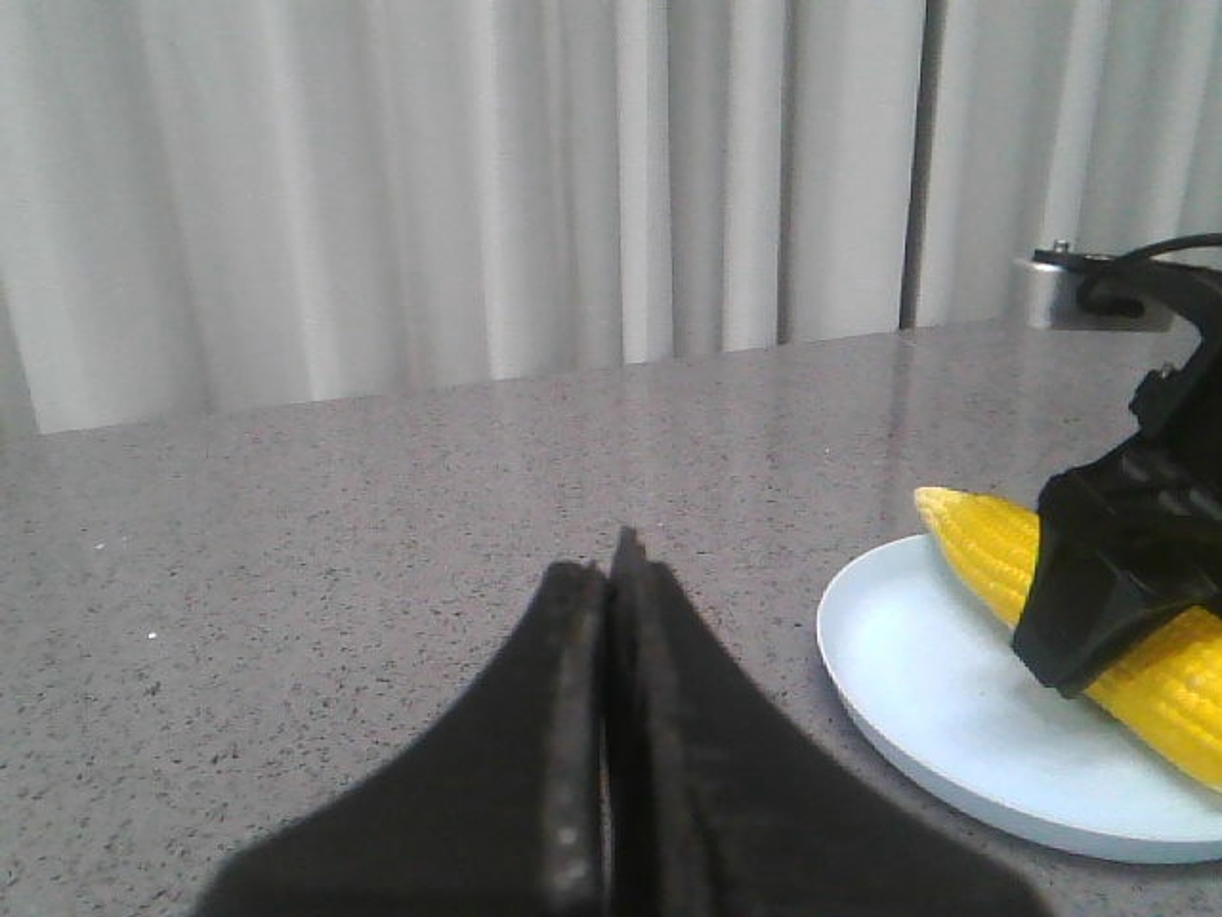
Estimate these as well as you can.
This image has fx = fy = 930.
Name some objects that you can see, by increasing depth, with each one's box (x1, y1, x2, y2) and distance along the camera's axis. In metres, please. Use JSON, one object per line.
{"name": "white plate", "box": [817, 537, 1222, 864], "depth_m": 0.384}
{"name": "white curtain", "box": [0, 0, 1222, 436], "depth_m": 0.654}

